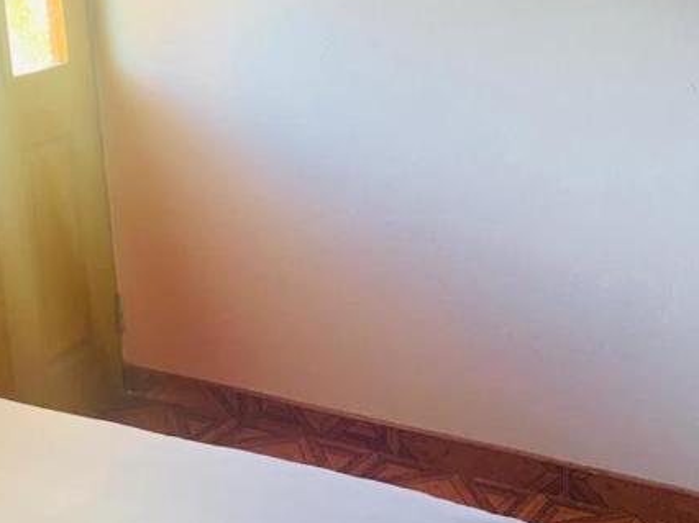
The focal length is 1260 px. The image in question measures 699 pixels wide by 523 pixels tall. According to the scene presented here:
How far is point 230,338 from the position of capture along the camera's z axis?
3477mm

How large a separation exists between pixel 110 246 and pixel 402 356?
951 millimetres

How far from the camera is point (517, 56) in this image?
2779mm

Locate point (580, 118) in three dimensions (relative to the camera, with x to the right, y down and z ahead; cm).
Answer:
(50, -31, 275)

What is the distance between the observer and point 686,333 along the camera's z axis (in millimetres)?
2776

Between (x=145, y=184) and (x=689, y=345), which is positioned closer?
(x=689, y=345)

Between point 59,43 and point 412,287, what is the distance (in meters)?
1.14

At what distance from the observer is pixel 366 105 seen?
9.90 ft

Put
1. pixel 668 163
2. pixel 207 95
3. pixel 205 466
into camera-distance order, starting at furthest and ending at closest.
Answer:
pixel 207 95
pixel 668 163
pixel 205 466

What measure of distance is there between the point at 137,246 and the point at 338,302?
2.21ft

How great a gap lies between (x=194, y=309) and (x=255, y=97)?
674 millimetres

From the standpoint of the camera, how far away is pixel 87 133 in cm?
343

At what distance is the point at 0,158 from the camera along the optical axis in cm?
314

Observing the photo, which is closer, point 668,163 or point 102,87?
point 668,163

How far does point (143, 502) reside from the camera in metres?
2.01

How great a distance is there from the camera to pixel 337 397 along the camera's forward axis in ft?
11.0

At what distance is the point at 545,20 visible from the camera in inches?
107

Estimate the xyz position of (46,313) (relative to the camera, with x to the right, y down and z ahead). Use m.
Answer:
(-0.82, 0.14, 3.38)

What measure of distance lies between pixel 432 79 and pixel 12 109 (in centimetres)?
108

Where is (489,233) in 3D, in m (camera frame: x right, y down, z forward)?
(0.33, -0.07, 2.95)

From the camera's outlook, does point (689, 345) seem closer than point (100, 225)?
Yes

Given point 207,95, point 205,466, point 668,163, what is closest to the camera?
point 205,466

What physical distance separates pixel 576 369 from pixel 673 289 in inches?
12.6
